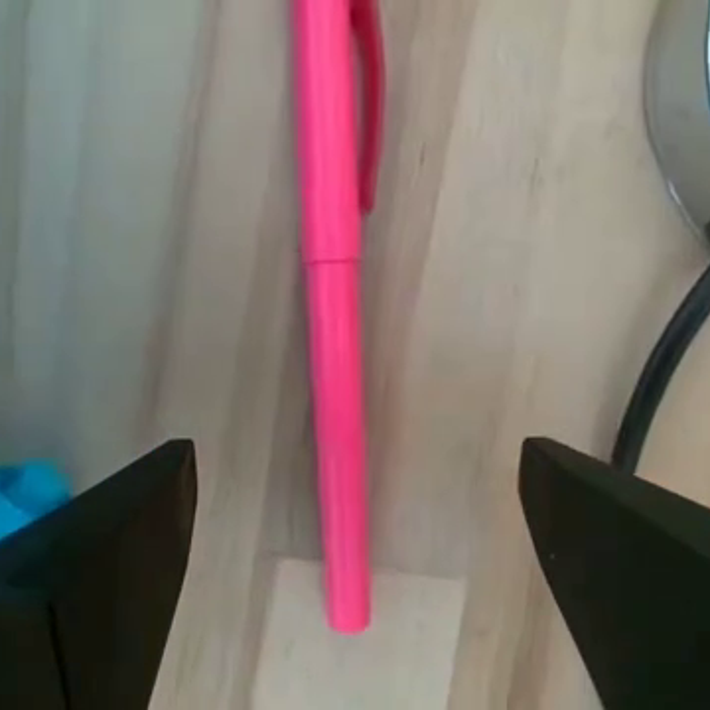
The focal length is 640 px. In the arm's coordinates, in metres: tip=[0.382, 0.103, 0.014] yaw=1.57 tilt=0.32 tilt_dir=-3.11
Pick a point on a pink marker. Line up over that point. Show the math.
Pink marker: pixel (332, 375)
Where the gripper would land: (359, 454)
Offset right in the image ≈ -0.005 m
Offset up in the image ≈ 0.016 m
Image right, in the arm's axes = (cos(yaw), sin(yaw)) = (cos(1.57), sin(1.57)) = (0.001, 1.000)
Image up, in the arm's axes = (-sin(yaw), cos(yaw)) = (-1.000, 0.001)
Move = offset right × image right + offset up × image up = -0.005 × (0.001, 1.000) + 0.016 × (-1.000, 0.001) = (-0.016, -0.005) m
New position = tip + move = (0.382, 0.103) + (-0.016, -0.005) = (0.366, 0.098) m
Distance to move = √((-0.016)² + (-0.005)²) = 0.017 m
Lined up already (within 0.02 m)? 0.017 < 0.02, so yes
